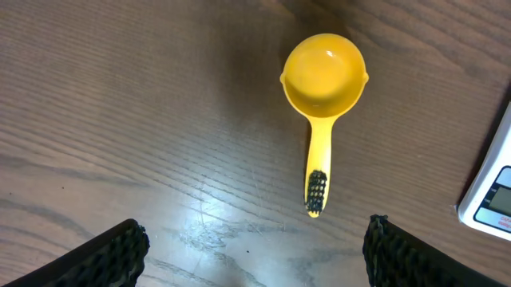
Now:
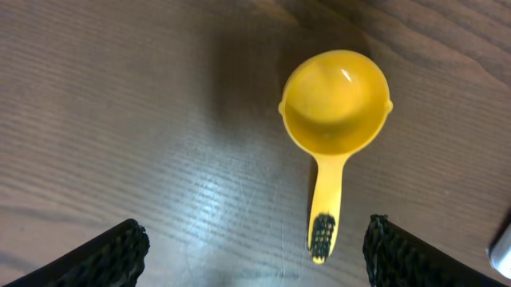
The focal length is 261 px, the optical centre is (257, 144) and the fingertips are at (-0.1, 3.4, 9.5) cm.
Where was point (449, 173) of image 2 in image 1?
[421, 140]
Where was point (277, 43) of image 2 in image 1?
[278, 33]
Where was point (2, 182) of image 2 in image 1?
[50, 146]
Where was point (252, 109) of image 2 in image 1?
[257, 85]
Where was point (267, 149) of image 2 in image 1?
[270, 119]
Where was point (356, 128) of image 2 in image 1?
[341, 97]
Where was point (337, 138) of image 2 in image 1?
[326, 106]
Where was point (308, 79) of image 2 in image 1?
[302, 57]
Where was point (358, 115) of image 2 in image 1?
[342, 86]
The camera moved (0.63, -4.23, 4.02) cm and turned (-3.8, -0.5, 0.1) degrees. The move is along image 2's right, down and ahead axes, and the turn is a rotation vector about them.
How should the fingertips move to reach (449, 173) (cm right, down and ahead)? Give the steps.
Same point in image 1: (421, 140)
Lens distortion: small
Without the rotation = (421, 140) rotated by (3.8, 0.5, -0.1) degrees = (425, 122)
Shift in y = 122 - 173 = -51 px
Pixels from centre = 122 - 144 = -22 px
Depth = (focal length * move down - pixels from centre * move ahead) / shift = (261 * (-4.23) - (-22) * 4.02) / (-51) = (-1104.03 - (-88.44)) / (-51) = -1015.59 / (-51) = 19.9 cm
Right of the camera ≈ 14.9 cm
Down from the camera ≈ 2.2 cm
From the fingertips = (right, down, depth) - fingertips = (14.9, 2.2, 19.9) - (-0.1, 3.4, 9.5) = (15.0, -1.2, 10.4) cm
Would the fingertips close on that exact spot? no
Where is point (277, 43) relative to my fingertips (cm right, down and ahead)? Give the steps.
Same point in image 1: (278, 33)
Lens distortion: small
Without the rotation = (278, 33) rotated by (3.8, 0.5, -0.1) degrees = (281, 12)
Shift in y = 12 - 43 = -31 px
Pixels from centre = 12 - 144 = -132 px
Depth = (focal length * move down - pixels from centre * move ahead) / shift = (261 * (-4.23) - (-132) * 4.02) / (-31) = (-1104.03 - (-530.64)) / (-31) = -573.39 / (-31) = 18.5 cm
Right of the camera = (x - centre x) * depth / focal length = (277 - 257) * 18.5 / 261 = 1.4 cm
Down from the camera = (y - centre y) * depth / focal length = (43 - 144) * 18.5 / 261 = -7.2 cm
From the fingertips = (right, down, depth) - fingertips = (1.4, -7.2, 18.5) - (-0.1, 3.4, 9.5) = (1.5, -10.6, 9.0) cm
Would the fingertips close on that exact spot? no
